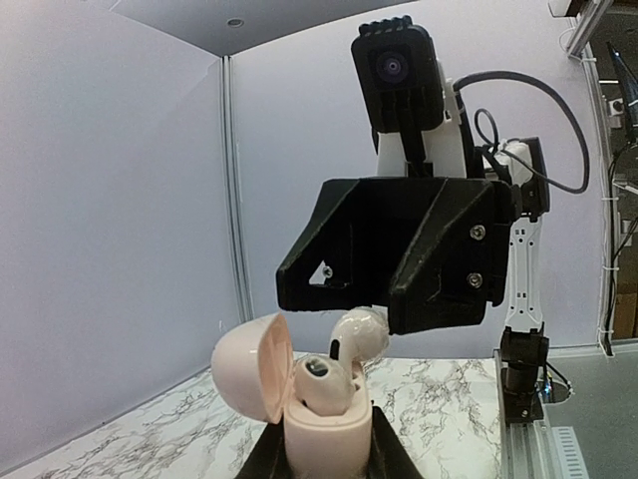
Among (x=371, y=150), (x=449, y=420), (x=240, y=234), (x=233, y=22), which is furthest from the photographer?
(x=233, y=22)

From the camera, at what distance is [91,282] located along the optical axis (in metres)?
0.58

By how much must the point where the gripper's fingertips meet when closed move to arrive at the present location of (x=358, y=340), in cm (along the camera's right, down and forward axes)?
(0.9, -2.5, 0.3)

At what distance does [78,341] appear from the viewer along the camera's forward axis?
20.90 inches

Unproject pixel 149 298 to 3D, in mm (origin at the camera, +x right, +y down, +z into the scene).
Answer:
(-417, 125, 715)

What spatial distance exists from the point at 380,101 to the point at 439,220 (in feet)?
0.24

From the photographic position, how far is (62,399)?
0.47m

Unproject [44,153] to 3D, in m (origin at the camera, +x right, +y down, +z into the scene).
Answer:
(-0.545, -0.180, 0.477)

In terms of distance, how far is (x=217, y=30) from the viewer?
1939mm

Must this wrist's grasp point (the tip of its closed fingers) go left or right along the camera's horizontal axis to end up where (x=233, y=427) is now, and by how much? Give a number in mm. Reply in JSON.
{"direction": "left", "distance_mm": 170}

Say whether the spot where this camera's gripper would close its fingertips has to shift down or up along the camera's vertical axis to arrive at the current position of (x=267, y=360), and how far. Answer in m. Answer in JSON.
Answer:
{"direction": "up", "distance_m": 0.026}

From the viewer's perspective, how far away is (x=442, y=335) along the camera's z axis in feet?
2.60

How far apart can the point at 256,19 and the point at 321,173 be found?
1715mm

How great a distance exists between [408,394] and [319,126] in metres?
0.70

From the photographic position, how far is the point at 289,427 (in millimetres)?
67

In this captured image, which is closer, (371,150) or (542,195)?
(542,195)

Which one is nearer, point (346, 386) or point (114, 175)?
point (346, 386)

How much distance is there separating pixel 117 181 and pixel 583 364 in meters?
1.11

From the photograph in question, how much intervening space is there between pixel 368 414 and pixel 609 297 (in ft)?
2.78

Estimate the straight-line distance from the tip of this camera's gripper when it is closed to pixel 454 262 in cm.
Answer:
8.6

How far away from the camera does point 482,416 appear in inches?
19.06

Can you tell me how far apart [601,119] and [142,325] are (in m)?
1.16

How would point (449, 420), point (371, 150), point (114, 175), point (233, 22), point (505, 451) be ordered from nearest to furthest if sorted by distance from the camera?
1. point (505, 451)
2. point (449, 420)
3. point (114, 175)
4. point (371, 150)
5. point (233, 22)

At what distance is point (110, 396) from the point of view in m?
0.58

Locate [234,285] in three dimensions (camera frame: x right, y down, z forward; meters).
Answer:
(-0.279, 0.123, 1.009)

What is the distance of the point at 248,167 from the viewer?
0.99m

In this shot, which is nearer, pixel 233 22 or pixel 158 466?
pixel 158 466
